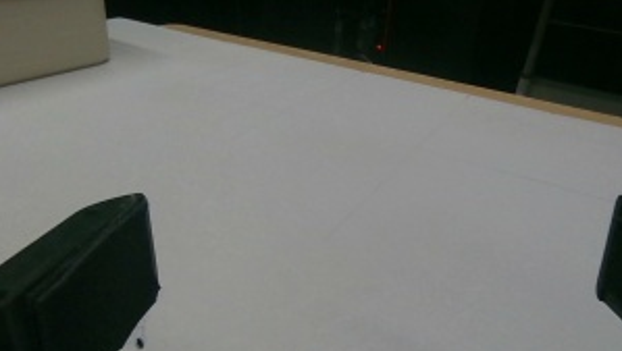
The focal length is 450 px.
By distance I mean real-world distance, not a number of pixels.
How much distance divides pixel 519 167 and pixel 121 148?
27.7 centimetres

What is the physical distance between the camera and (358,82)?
465 millimetres

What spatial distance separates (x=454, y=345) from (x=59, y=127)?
308mm

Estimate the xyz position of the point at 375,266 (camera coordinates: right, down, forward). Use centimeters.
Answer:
(3.2, 4.5, 21.7)

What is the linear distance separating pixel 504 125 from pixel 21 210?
0.352 metres

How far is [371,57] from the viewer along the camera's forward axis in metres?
2.053

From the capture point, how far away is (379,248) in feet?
0.755

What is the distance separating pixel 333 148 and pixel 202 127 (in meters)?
0.102

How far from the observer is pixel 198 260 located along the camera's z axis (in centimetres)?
21.7

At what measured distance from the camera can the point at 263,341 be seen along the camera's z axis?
177 mm

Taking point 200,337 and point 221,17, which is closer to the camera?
point 200,337

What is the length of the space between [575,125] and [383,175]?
0.213m

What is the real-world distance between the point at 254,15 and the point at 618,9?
1181 mm

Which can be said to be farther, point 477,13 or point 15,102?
point 477,13

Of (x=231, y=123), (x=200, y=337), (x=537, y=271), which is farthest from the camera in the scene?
(x=231, y=123)

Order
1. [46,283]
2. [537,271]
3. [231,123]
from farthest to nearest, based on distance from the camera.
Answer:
[231,123] → [537,271] → [46,283]

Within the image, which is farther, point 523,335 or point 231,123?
point 231,123

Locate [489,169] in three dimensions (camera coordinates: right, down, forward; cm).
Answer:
(12.6, -0.4, 31.1)

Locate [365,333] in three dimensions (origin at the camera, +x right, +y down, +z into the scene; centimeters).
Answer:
(2.2, 6.5, 18.2)

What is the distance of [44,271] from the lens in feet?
0.198

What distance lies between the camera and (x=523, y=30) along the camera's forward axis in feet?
4.907

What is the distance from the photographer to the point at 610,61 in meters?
1.443

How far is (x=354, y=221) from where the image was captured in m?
0.250
